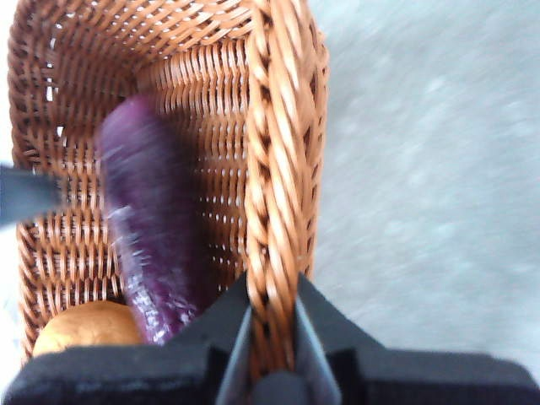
[request] I need to know which is nearer the camera, the spot at column 139, row 126 or the spot at column 489, row 188.
[reply] the spot at column 139, row 126
[request] camera to the spot at column 224, row 106 distance pls
No need to be exact.
[reply] 19 cm
[request] Compare the depth of the spot at column 477, row 76 and the spot at column 321, row 43; which is closer to the camera?
[reply] the spot at column 321, row 43
[request] is the spot at column 513, row 159 more distant from the lens than the spot at column 59, row 296
[reply] yes
